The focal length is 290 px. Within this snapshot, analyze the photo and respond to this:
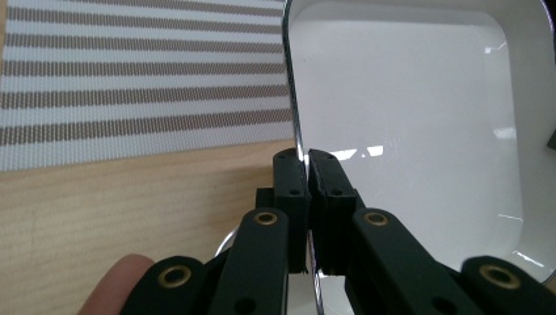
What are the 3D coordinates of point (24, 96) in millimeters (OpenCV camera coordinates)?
(-143, -34, 159)

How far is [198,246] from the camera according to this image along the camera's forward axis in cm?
15.3

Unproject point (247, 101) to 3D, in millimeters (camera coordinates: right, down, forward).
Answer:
(-23, -41, 208)

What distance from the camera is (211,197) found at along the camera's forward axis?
0.168 meters

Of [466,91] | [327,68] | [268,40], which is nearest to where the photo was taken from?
[327,68]

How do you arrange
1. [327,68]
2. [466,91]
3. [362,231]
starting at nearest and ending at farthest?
[362,231]
[327,68]
[466,91]

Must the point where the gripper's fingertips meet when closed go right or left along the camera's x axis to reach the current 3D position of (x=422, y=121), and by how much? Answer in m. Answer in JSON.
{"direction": "right", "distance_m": 0.062}

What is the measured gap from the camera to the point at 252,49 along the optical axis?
0.769 feet

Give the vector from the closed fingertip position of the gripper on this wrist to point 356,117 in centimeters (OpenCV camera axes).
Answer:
(2.5, -2.5, 1.3)

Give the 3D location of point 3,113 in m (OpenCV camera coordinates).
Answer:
(-0.147, -0.024, 0.151)

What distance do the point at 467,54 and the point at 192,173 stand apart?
0.173 m

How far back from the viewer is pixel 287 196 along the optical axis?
7.9cm

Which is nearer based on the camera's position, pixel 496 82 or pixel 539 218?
pixel 539 218

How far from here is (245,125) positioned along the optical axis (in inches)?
7.81

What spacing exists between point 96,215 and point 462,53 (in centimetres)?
21.6

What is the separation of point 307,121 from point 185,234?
9.2 centimetres

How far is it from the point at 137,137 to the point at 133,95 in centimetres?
3.1

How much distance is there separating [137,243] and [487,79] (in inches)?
8.28

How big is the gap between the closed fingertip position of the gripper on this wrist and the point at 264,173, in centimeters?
7.5

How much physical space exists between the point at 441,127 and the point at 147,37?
0.202 meters

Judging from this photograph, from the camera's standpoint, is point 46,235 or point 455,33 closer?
point 46,235

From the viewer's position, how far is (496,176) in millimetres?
147

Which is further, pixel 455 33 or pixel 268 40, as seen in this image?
pixel 268 40

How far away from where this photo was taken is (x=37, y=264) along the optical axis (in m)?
0.128

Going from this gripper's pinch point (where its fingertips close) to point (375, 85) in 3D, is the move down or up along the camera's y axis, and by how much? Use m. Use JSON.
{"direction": "up", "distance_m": 0.041}

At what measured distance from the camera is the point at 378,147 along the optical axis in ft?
0.421

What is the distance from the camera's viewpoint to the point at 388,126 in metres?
0.133
